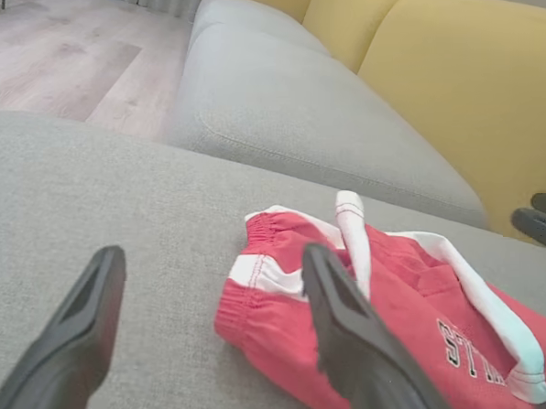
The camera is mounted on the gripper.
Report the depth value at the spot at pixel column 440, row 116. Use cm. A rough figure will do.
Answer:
113
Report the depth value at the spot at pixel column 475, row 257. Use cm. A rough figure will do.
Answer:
49
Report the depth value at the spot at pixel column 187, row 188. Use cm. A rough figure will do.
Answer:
41
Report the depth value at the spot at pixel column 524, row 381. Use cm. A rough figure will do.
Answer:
28
